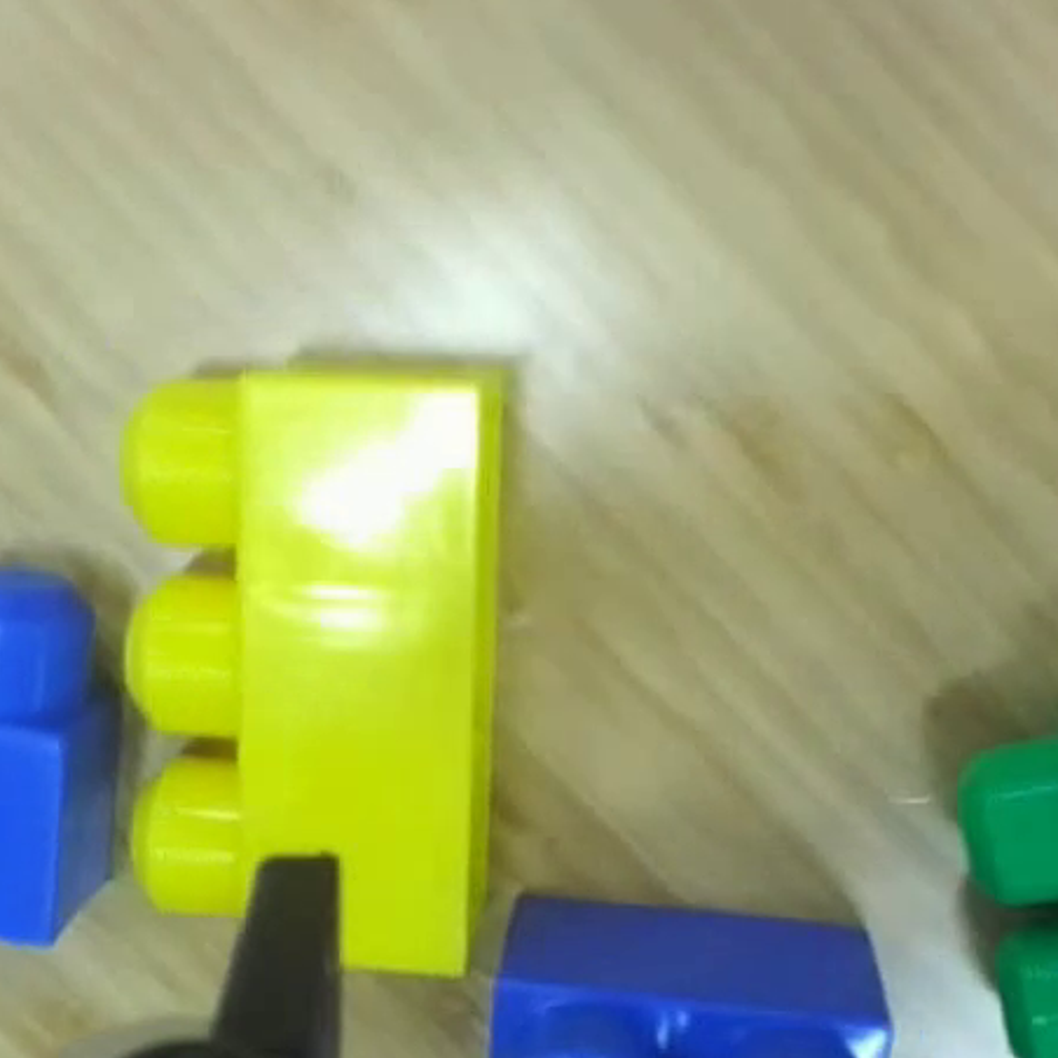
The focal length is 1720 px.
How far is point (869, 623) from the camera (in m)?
0.28
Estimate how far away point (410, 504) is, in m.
0.25
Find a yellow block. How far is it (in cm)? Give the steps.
Position in the image: (371, 640)
Opposite edges: (127, 650), (494, 671)
Size in the image = sqrt((494 - 127)^2 + (671 - 650)^2) = 368 px
True size: about 5.9 cm
Depth = focal length * true size / size in the image = 1720 * 5.9 / 368 = 27.6 cm
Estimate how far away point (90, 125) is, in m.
0.28
